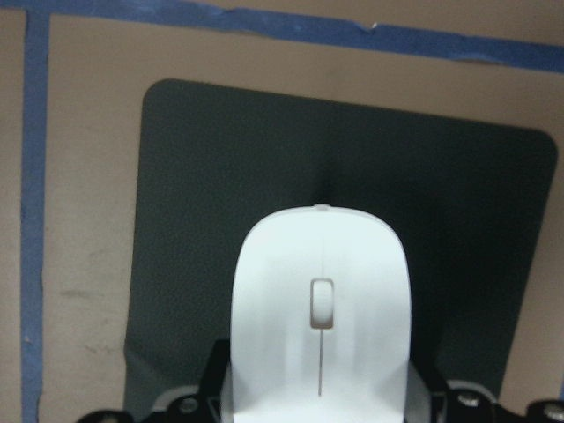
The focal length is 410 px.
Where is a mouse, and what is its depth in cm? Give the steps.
Position in the image: (322, 301)
Edges: (232, 313), (410, 313)
Size in the image = 410 - 232 = 178 px
Real size ~ 6.1 cm
Distance from the camera = focal length * real size / size in the image = 410 * 6.1 / 178 = 14.1 cm
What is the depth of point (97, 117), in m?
0.17
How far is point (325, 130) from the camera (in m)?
0.16
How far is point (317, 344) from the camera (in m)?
0.14
